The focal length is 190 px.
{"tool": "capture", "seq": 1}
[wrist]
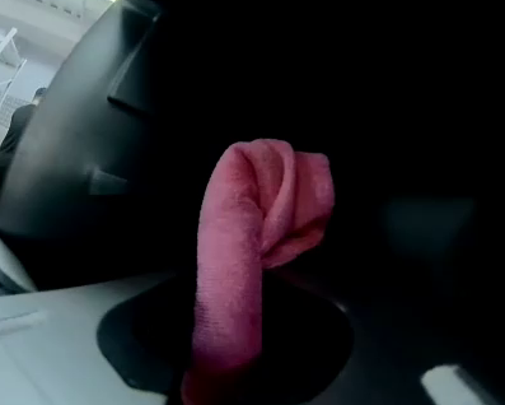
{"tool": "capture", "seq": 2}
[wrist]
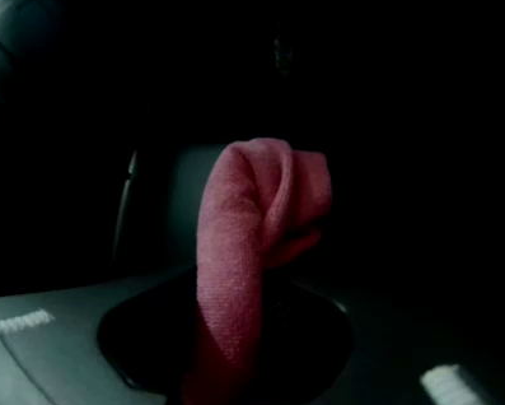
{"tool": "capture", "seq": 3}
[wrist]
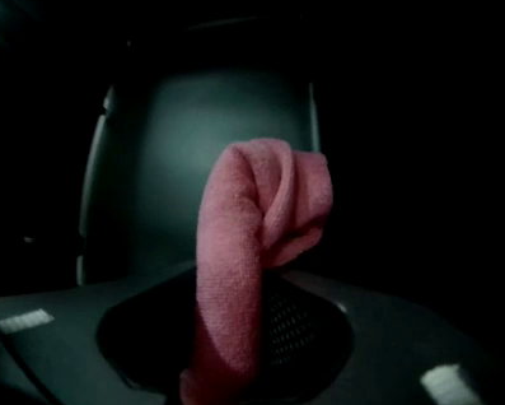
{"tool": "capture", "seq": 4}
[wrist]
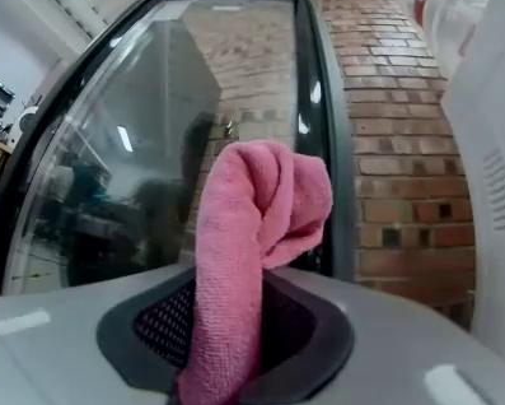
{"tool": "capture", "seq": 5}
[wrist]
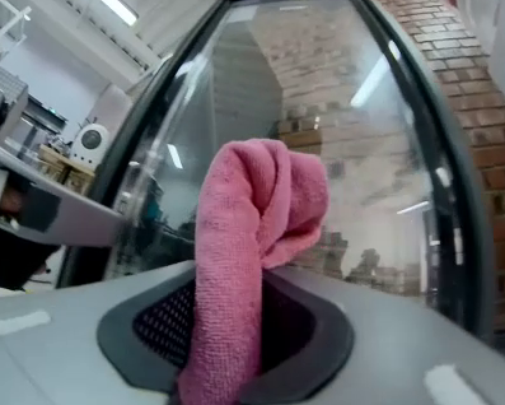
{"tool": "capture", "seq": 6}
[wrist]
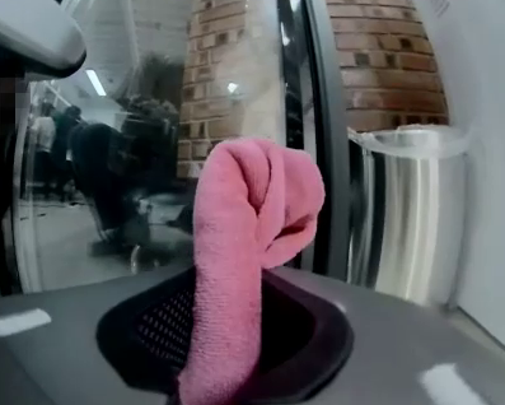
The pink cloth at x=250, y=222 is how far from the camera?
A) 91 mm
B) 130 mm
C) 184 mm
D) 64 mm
A) 91 mm
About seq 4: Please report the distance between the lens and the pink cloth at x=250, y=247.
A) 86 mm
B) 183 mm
A) 86 mm
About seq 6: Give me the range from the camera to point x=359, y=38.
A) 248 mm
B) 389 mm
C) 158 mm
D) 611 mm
B) 389 mm
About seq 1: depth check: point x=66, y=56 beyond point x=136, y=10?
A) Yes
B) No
B) No
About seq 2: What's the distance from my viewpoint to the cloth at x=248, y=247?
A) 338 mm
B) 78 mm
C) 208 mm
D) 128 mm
B) 78 mm
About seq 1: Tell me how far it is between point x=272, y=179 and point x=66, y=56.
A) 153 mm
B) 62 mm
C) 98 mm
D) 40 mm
A) 153 mm
